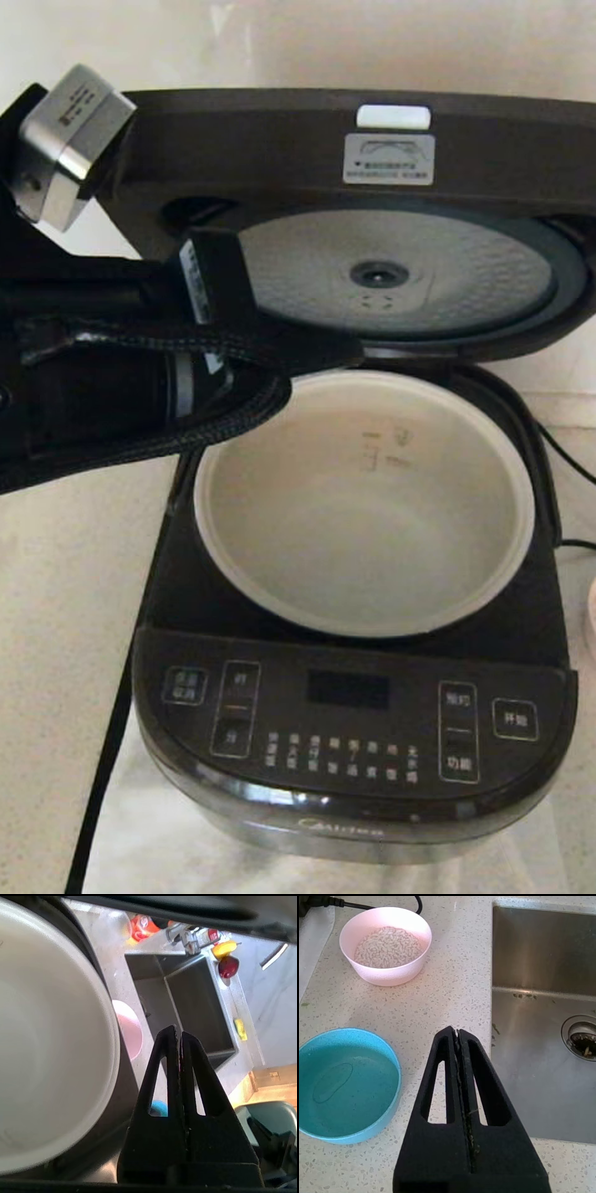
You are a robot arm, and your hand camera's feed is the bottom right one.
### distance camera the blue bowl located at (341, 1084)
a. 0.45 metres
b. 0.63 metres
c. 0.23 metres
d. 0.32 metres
d.

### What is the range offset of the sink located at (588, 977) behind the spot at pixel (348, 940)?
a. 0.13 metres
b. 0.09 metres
a.

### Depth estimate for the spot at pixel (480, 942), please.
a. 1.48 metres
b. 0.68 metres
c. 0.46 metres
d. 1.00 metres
c.

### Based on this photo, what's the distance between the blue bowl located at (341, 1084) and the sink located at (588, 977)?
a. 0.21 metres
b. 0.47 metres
b.

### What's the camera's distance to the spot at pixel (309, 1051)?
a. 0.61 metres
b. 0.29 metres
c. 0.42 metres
b.

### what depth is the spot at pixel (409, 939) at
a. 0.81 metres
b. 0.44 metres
b.

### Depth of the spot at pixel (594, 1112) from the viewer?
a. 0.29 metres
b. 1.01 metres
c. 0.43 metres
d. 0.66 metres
c.

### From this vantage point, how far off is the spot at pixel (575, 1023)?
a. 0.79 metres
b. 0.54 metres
b.

